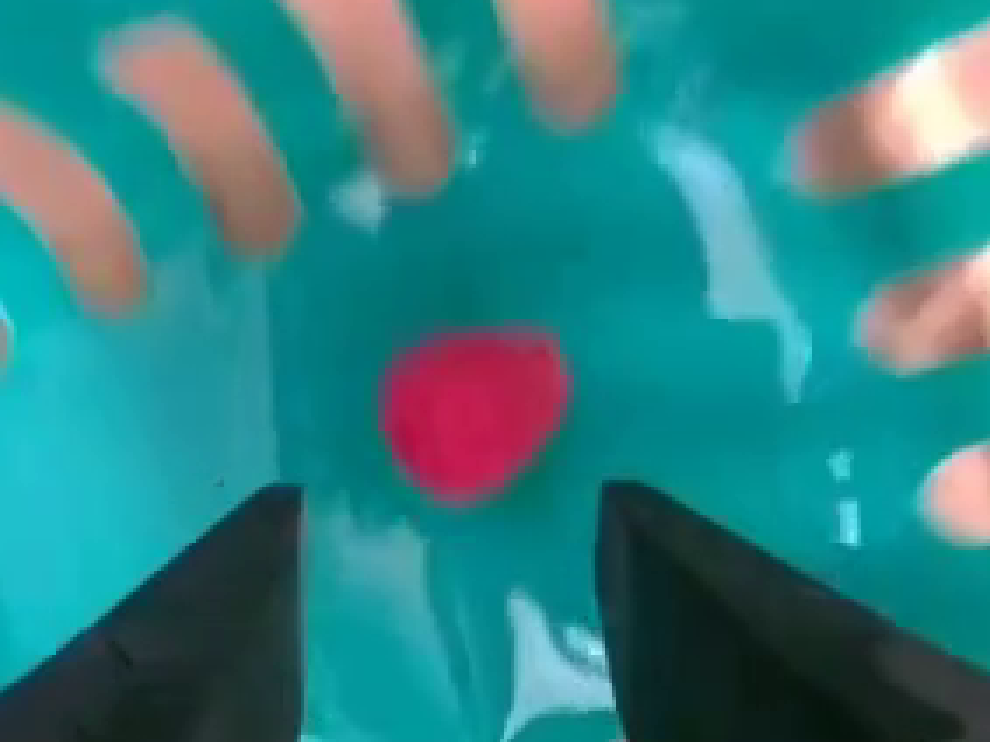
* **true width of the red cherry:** 3.0 centimeters
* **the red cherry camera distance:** 18.2 centimeters
